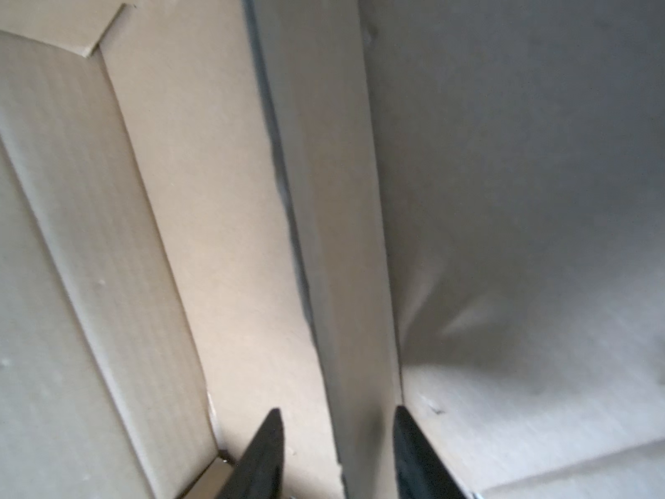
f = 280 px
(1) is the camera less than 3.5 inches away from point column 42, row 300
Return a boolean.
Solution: false
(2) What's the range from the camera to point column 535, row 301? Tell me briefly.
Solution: Roughly 3.2 inches from the viewpoint.
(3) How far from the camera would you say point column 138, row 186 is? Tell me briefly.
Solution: Depth: 6.5 inches.
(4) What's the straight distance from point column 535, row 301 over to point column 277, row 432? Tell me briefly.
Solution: roughly 3.3 inches
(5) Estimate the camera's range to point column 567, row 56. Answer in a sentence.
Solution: Its depth is about 2.6 inches.
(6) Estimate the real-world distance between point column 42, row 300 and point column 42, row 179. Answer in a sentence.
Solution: It comes to 2.1 inches.
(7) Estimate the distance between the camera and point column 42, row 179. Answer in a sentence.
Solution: It's about 5.3 inches away.
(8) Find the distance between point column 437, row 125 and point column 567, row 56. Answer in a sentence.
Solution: I get 1.2 inches.
